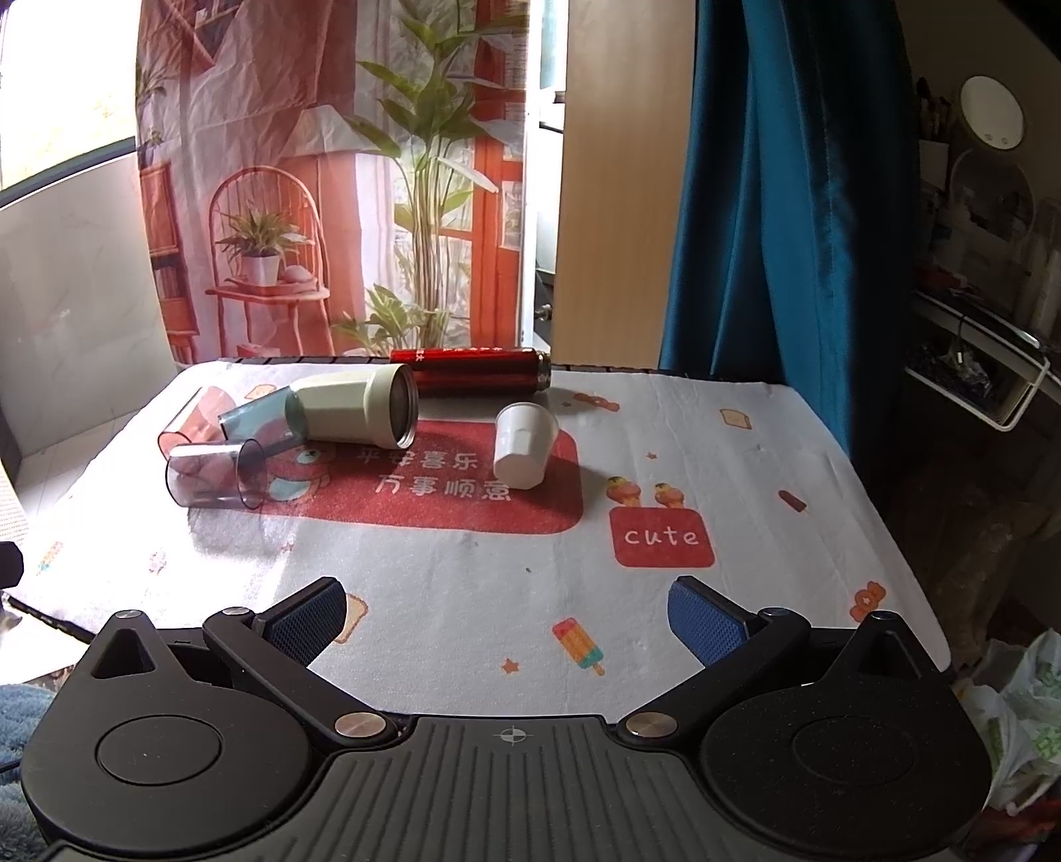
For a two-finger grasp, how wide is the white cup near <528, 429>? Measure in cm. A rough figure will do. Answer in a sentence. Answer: The breadth of the white cup near <528, 429> is about 5 centimeters.
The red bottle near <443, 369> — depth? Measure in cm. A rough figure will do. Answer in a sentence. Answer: The estimated depth of the red bottle near <443, 369> from the camera is 58 centimeters.
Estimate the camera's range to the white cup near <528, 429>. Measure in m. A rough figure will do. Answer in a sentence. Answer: From where the picture was taken, the white cup near <528, 429> is about 0.47 meters away.
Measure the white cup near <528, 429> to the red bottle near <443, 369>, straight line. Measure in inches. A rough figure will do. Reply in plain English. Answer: Straight-line distance, the white cup near <528, 429> to the red bottle near <443, 369>: 7 inches.
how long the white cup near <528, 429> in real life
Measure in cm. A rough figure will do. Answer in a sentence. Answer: The longest side of the white cup near <528, 429> is approximately 9 centimeters.
